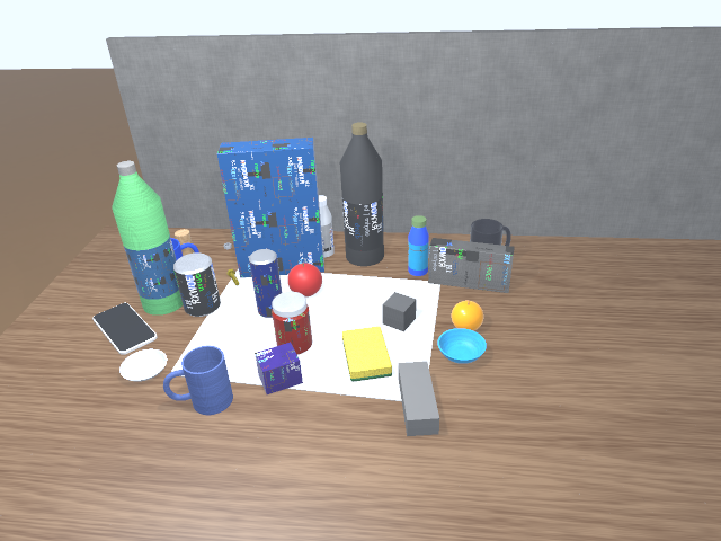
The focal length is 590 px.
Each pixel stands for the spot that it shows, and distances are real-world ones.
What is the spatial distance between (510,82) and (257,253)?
79.6cm

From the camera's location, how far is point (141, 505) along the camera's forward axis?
0.826 metres

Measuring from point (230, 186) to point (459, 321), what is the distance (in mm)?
521

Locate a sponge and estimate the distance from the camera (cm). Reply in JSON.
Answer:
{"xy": [366, 354], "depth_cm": 102.9}

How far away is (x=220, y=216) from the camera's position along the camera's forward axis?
1779 millimetres

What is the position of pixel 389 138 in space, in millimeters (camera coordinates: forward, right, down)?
(1578, 77, -357)

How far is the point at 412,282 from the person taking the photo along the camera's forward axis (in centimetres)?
125.0

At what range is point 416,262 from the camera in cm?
125.2

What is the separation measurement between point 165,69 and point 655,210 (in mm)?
1374

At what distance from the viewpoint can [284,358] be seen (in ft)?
3.232

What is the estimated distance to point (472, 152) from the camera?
5.166ft

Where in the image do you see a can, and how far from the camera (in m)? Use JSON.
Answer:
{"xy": [197, 284], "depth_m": 1.135}

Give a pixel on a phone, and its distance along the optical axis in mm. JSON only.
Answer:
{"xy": [124, 328], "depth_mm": 1148}

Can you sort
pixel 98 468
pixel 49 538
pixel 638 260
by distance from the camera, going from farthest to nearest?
1. pixel 638 260
2. pixel 98 468
3. pixel 49 538

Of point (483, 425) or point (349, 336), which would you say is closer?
point (483, 425)

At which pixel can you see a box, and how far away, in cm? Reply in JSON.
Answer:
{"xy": [273, 201], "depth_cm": 119.2}

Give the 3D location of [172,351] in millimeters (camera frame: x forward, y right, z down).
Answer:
(1099, -352, 151)

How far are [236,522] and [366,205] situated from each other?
669 mm

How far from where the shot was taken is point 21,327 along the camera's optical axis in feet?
3.863

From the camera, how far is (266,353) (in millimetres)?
999

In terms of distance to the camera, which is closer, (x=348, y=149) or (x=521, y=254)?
(x=348, y=149)
